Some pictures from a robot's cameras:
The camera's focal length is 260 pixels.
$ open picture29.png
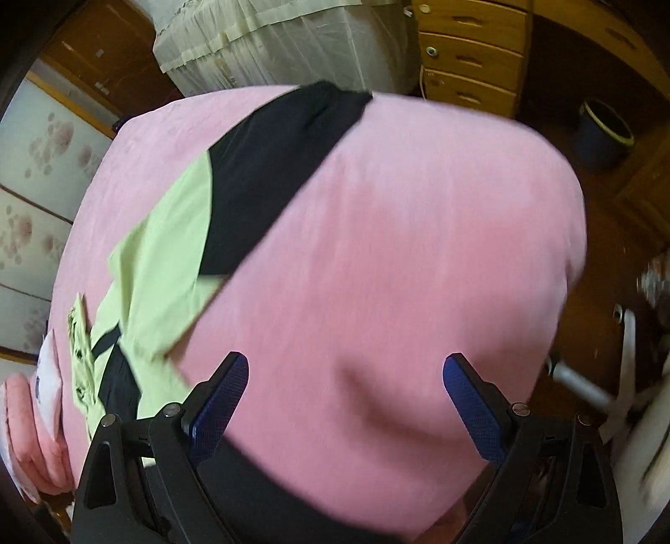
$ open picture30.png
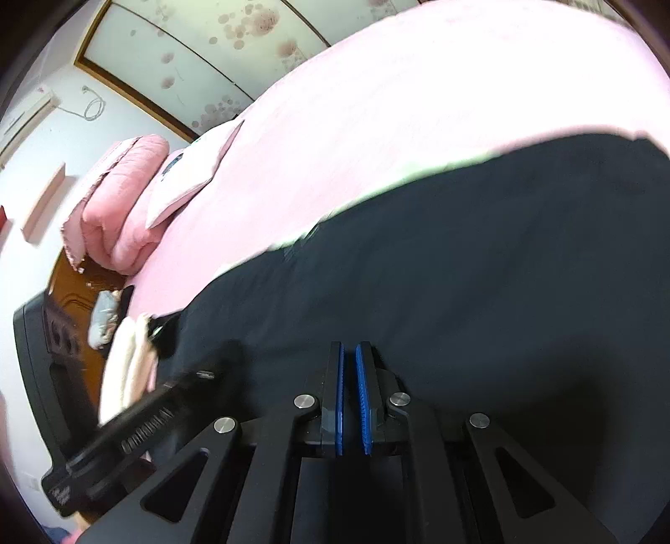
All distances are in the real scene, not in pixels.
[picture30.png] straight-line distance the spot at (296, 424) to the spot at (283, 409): 0.007 m
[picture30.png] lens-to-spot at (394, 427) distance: 0.072 m
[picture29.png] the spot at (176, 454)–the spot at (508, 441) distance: 0.102 m
